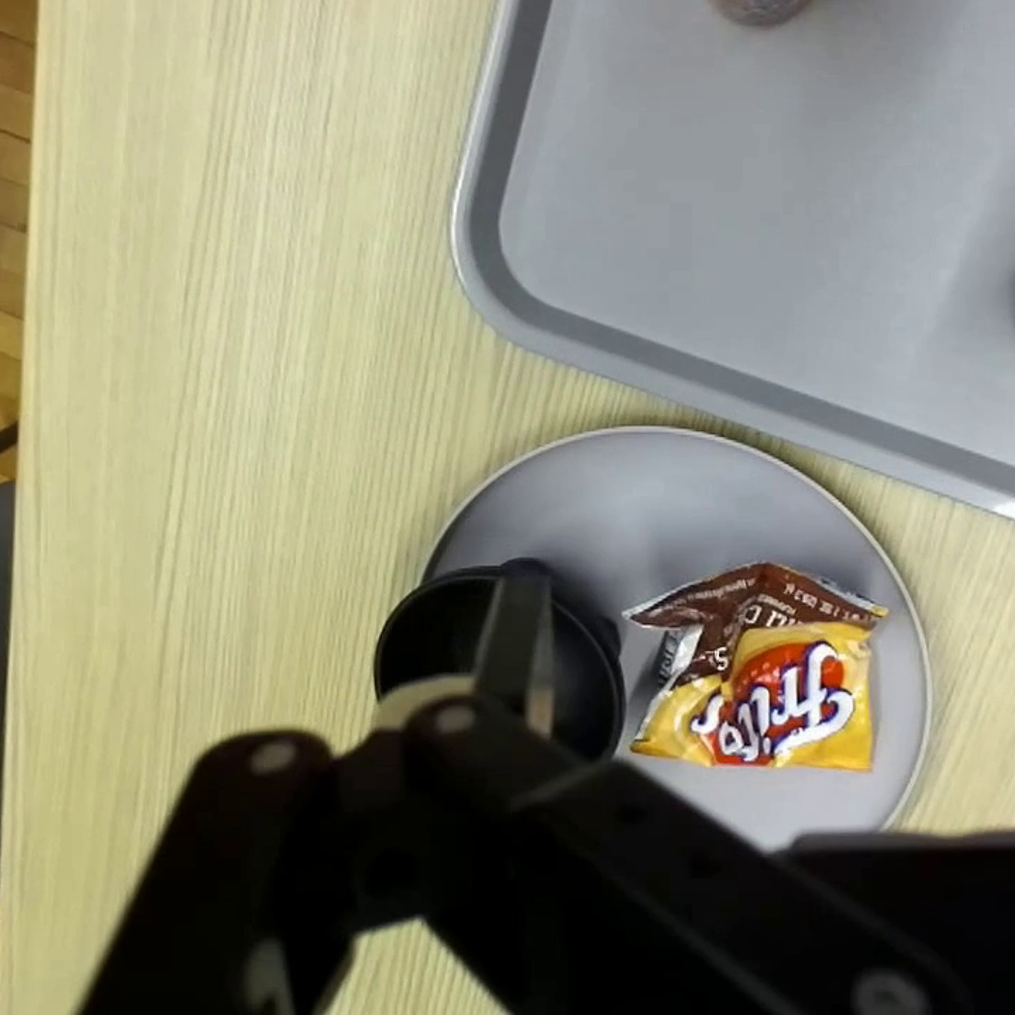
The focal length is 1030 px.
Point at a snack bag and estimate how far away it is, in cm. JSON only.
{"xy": [759, 702], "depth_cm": 48.8}
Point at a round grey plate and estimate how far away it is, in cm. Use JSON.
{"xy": [646, 505], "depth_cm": 50.1}
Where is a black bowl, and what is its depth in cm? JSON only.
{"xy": [427, 646], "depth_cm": 50.8}
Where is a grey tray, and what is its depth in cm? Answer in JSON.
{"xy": [766, 202], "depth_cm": 45.2}
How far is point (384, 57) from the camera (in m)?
0.475
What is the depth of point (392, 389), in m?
0.518
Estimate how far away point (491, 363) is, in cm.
50.3
